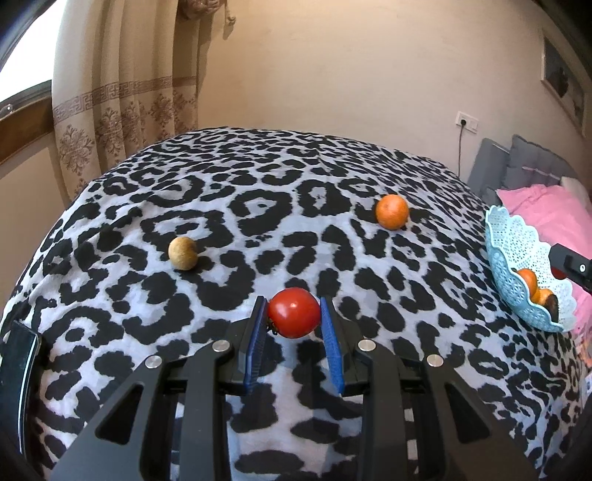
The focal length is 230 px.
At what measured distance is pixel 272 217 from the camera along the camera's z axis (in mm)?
237

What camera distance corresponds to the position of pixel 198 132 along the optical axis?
1.402 ft

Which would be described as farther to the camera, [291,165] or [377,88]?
[377,88]

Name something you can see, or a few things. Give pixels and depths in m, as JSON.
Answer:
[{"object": "leopard-print bed cover", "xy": [259, 207], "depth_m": 0.247}, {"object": "tan round fruit", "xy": [182, 254], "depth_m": 0.164}, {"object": "red tomato", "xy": [294, 313], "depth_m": 0.113}]

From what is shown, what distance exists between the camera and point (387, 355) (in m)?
0.070

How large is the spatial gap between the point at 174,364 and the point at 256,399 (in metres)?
0.065

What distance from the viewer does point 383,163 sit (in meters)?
0.415

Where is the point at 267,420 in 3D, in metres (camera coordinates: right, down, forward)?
(-0.014, 0.099, 0.100)

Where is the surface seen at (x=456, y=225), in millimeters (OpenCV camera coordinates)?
(246, -28, 279)

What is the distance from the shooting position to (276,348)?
0.448 ft

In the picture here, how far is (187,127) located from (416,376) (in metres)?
1.327

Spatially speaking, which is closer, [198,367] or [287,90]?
[198,367]

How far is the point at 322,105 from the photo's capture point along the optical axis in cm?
99.7

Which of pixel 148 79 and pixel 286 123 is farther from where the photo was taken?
pixel 286 123

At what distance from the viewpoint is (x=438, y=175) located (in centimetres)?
42.8

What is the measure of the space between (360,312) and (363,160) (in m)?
0.337

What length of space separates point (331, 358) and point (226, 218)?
18.2cm

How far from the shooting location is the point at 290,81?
3.044 ft
